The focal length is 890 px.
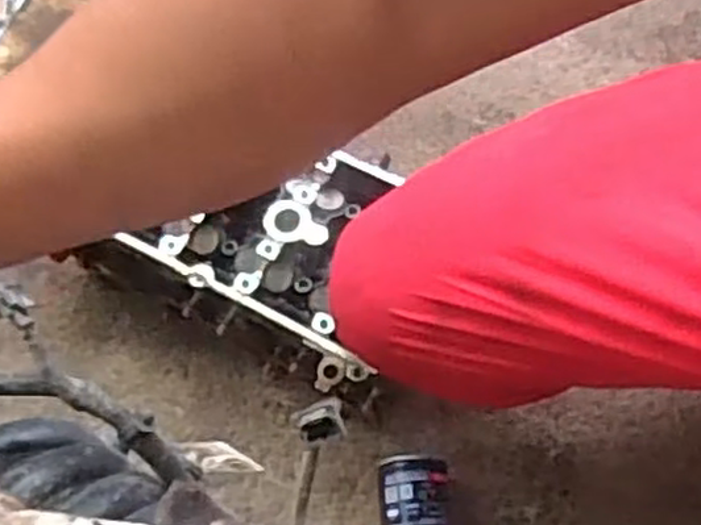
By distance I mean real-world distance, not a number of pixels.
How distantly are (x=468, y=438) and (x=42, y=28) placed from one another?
0.681 meters

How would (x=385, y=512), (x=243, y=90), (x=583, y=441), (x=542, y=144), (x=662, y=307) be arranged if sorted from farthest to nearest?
1. (x=583, y=441)
2. (x=385, y=512)
3. (x=542, y=144)
4. (x=662, y=307)
5. (x=243, y=90)

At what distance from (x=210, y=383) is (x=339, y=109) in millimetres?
548

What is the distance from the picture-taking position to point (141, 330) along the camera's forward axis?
33.59 inches

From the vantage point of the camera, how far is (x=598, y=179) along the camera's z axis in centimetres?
52.4

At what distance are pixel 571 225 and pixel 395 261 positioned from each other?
0.112m

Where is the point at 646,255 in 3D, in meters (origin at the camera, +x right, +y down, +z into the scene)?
(0.164, -0.003, 0.490)

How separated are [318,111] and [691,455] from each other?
1.936 feet

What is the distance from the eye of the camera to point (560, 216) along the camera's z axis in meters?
0.525

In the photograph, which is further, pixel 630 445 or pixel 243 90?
pixel 630 445

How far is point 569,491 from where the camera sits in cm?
76.1

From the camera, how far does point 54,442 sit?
1.860ft

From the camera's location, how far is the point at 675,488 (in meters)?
0.758

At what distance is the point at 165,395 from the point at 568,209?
17.78 inches

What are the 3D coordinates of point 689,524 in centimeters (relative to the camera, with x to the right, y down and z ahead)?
(28.9, 22.4, 74.6)

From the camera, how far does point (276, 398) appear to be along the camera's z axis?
0.818 meters

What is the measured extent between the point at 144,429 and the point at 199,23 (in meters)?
0.285

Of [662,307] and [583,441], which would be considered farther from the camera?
[583,441]

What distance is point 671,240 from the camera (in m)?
0.486

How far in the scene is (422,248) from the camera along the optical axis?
55.6cm

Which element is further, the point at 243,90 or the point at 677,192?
the point at 677,192

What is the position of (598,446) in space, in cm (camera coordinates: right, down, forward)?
(22.0, 16.4, 77.8)

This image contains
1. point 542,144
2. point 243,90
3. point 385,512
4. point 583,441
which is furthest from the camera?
point 583,441
